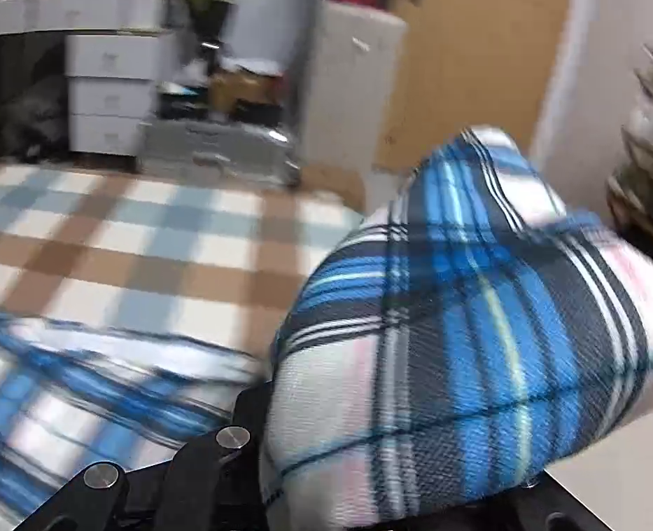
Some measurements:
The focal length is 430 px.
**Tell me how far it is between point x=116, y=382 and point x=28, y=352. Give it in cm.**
Approximately 7.3 centimeters.

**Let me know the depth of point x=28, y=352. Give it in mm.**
Close to 260 millimeters.

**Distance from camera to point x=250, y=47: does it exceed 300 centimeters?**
no

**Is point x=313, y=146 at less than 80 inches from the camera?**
yes

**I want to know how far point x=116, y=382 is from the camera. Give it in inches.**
It's roughly 10.8 inches from the lens.

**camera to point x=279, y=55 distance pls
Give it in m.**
That's 1.689 meters.

